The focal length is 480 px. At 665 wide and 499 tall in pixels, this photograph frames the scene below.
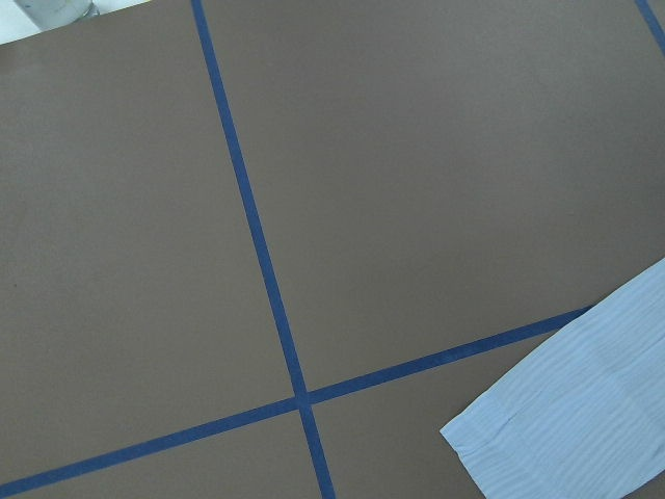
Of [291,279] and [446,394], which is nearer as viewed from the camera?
[446,394]

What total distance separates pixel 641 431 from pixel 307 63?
40.7 centimetres

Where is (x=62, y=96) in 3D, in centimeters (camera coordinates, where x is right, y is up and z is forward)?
(-24.9, 14.4, 44.4)

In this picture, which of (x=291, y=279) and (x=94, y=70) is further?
(x=94, y=70)

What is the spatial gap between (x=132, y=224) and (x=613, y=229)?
402mm

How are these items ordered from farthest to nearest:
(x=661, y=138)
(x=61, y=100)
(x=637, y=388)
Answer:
(x=61, y=100) → (x=661, y=138) → (x=637, y=388)

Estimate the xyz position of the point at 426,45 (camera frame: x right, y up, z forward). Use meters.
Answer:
(0.085, 0.189, 0.441)

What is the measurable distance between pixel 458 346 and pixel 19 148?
0.421 m

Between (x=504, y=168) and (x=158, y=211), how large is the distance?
0.298 m

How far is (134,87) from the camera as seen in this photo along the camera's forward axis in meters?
0.443

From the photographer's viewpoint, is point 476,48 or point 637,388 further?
point 476,48

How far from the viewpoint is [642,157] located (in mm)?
409

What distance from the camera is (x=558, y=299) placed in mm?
386

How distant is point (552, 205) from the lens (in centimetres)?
40.2

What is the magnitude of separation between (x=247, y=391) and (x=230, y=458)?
0.168 feet

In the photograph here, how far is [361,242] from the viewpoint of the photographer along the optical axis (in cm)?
40.2

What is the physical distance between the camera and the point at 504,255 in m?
0.395

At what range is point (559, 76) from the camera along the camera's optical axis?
0.428 metres

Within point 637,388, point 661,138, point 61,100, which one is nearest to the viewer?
point 637,388

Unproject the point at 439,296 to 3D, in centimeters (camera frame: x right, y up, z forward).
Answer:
(8.5, -3.6, 38.9)

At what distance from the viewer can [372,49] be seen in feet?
1.451

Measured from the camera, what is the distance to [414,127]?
0.423 meters
